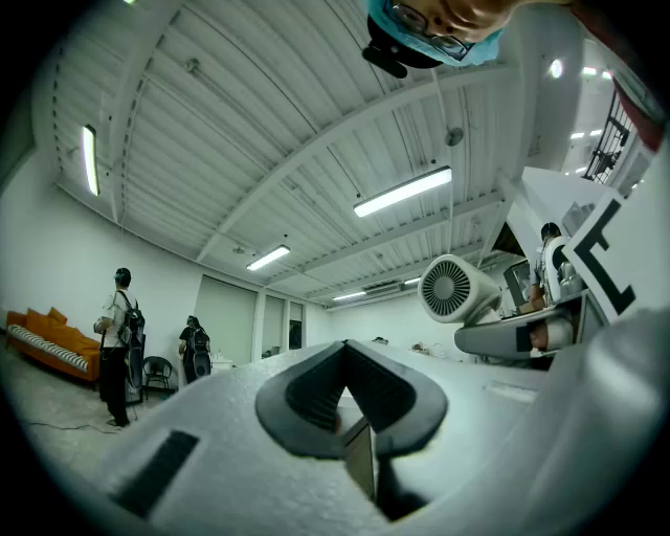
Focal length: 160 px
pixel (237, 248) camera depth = 235 centimetres
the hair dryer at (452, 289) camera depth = 15 centimetres
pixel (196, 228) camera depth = 222 centimetres
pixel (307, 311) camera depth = 528 centimetres
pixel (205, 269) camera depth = 309 centimetres
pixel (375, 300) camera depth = 513 centimetres
